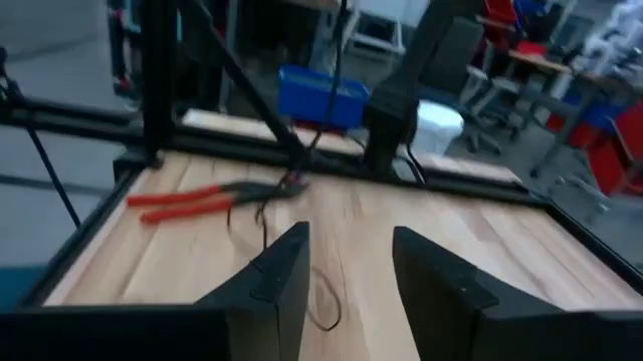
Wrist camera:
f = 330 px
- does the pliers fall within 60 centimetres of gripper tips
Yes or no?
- Yes
